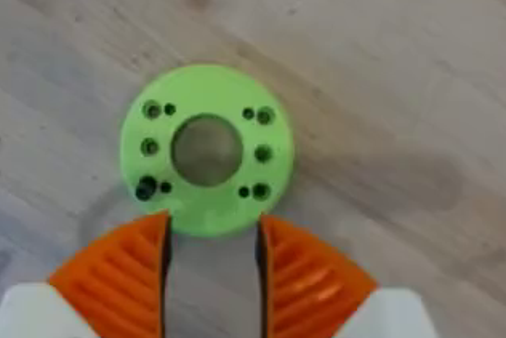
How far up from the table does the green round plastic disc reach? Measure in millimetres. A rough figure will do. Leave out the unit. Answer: 21
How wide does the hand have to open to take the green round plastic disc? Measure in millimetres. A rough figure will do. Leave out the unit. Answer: 87
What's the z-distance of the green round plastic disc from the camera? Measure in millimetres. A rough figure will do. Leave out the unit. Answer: 312
